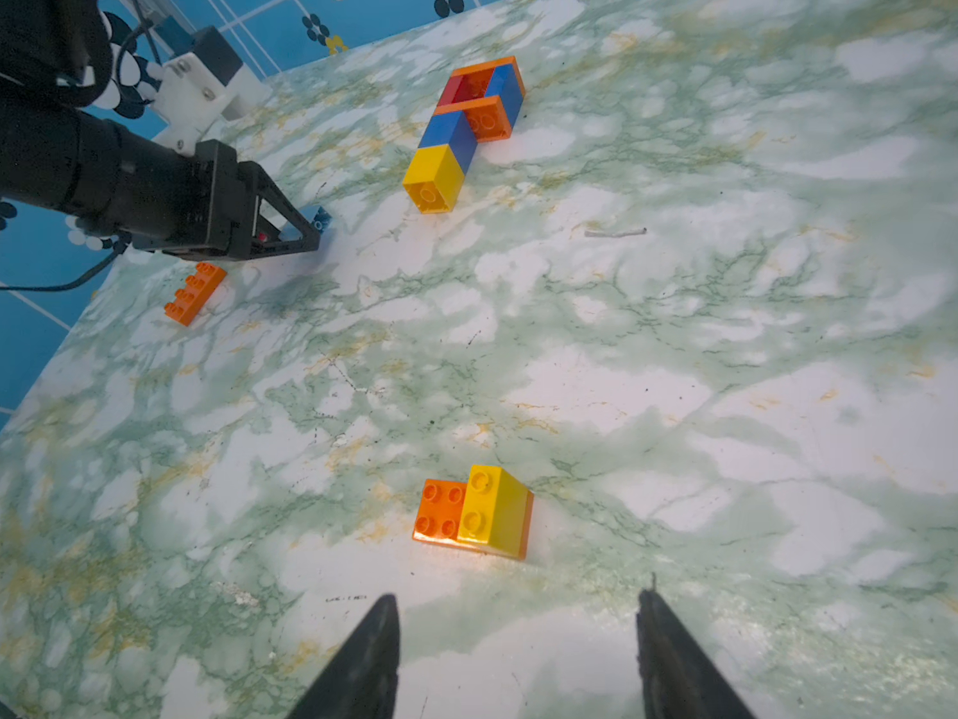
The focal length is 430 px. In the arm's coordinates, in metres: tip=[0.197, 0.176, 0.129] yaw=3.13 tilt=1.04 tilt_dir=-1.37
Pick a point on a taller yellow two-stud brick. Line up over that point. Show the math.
Taller yellow two-stud brick: at (496, 511)
Spot straight below the gripper: (607, 637)
Offset right in the image ≈ -0.038 m
Offset up in the image ≈ 0.044 m
Image right, in the arm's axes = (cos(yaw), sin(yaw)) = (cos(3.13), sin(3.13)) = (-1.000, 0.012)
Image up, in the arm's axes = (-sin(yaw), cos(yaw)) = (-0.012, -1.000)
Move = offset right · image right + offset up · image up = -0.038 · (-1.000, 0.012) + 0.044 · (-0.012, -1.000) = (0.037, -0.044) m
Goal = tip + move = (0.197, 0.176) + (0.037, -0.044) = (0.234, 0.132) m
Distance to move = √(0.037² + (-0.044)²) = 0.057 m
Already lined up (within 0.02 m)? 0.057 ≥ 0.02, so no
